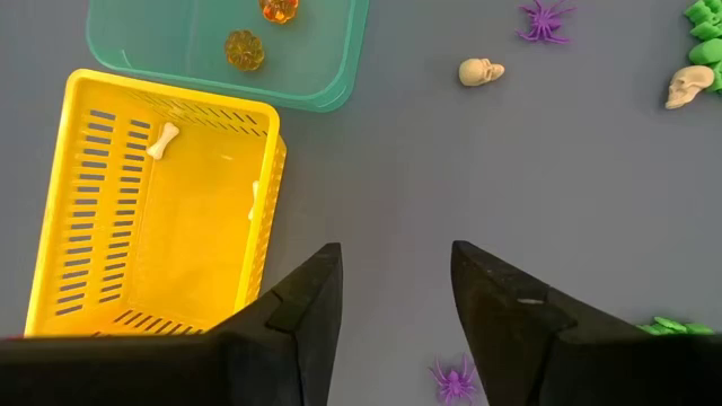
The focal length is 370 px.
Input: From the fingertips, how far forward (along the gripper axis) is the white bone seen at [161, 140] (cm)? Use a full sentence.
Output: Along the gripper's pointing direction, the white bone seen at [161, 140] lies ahead of the fingertips by 13.5 centimetres.
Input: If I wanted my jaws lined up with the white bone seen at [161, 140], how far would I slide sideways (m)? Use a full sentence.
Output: The side offset from the fingertips to the white bone seen at [161, 140] works out to 0.136 metres to the left.
